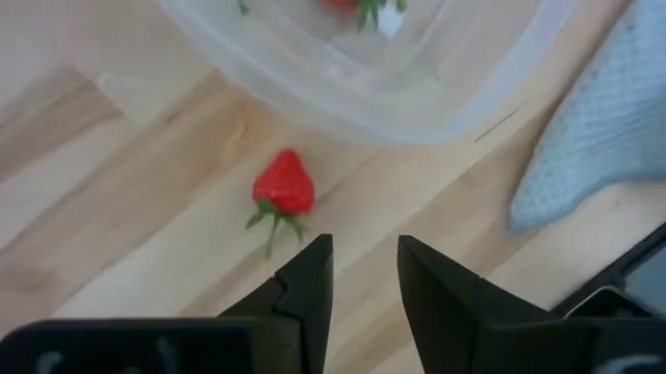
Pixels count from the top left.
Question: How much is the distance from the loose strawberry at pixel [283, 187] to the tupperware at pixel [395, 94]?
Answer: 3.7 inches

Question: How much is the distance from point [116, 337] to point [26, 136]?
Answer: 8.3 inches

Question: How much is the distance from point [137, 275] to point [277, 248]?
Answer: 3.5 inches

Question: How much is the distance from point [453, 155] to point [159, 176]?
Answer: 7.7 inches

